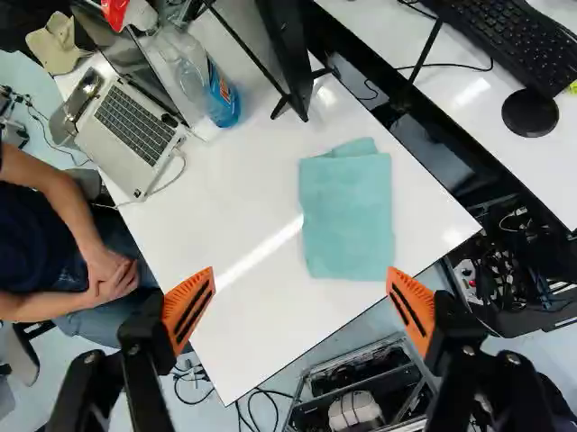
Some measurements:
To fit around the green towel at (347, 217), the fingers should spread 6.5in.
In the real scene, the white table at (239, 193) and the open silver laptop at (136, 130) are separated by 13.3in, point to point.
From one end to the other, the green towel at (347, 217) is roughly 10.3in.
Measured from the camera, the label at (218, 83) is 16.4in away.
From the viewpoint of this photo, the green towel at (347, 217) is 15.9in away.
